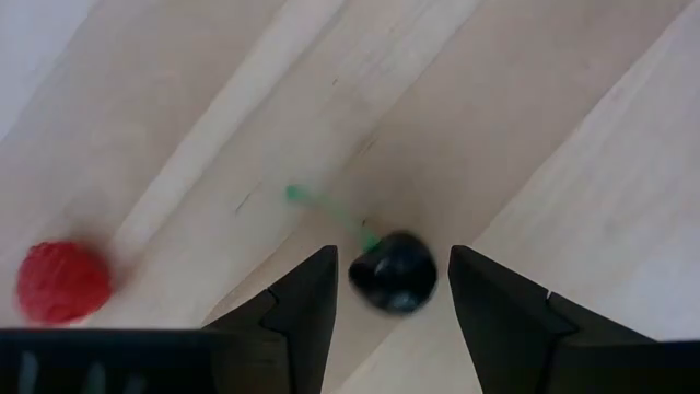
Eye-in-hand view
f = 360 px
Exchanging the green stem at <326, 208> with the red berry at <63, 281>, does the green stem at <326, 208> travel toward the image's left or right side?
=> left
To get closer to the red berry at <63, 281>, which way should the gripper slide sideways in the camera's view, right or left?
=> left
